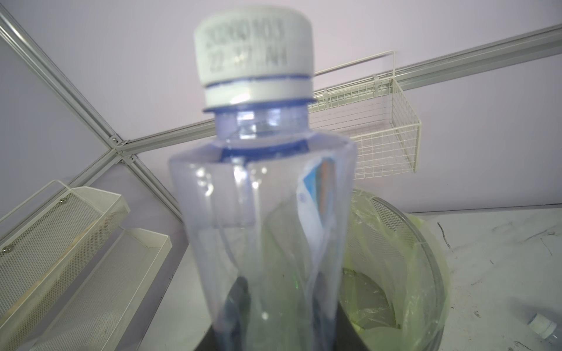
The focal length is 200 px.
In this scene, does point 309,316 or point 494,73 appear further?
point 494,73

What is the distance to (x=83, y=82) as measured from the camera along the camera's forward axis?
0.496 metres

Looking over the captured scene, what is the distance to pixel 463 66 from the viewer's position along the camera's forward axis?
13.12 inches

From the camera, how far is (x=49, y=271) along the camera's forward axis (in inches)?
13.91

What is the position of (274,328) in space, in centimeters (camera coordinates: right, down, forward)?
(-0.1, 4.6, 6.2)

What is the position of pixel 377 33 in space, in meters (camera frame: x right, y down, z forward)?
(0.166, -0.213, 0.330)

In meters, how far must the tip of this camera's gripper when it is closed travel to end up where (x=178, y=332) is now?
0.657

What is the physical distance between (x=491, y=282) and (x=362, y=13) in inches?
22.23

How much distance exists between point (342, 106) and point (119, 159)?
649 mm

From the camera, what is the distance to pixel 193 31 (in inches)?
14.85

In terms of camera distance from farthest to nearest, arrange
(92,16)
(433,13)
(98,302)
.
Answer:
(98,302) → (92,16) → (433,13)

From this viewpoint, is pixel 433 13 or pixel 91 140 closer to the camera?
pixel 433 13

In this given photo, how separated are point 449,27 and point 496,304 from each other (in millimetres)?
495

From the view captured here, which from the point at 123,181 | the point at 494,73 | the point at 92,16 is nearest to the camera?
the point at 494,73

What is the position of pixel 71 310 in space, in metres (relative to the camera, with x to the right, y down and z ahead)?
(-0.477, 0.304, 0.457)

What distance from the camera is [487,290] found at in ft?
1.347

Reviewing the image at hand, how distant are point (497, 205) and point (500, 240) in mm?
112

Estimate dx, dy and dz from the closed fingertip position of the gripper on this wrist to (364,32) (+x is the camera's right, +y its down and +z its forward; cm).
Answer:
(14.5, -26.7, 23.7)

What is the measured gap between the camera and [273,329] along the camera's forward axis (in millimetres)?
62

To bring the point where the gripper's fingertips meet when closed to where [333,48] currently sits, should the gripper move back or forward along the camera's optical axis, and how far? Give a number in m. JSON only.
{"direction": "forward", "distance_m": 0.260}

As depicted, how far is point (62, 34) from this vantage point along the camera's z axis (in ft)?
1.403

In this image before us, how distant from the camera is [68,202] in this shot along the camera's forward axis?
1.561ft

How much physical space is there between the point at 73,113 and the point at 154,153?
0.207 metres

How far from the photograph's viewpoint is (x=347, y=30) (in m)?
0.334

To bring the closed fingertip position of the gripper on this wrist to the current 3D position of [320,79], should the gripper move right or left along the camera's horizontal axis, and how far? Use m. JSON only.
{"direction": "right", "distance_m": 0.085}

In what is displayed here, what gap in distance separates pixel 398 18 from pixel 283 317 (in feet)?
1.357
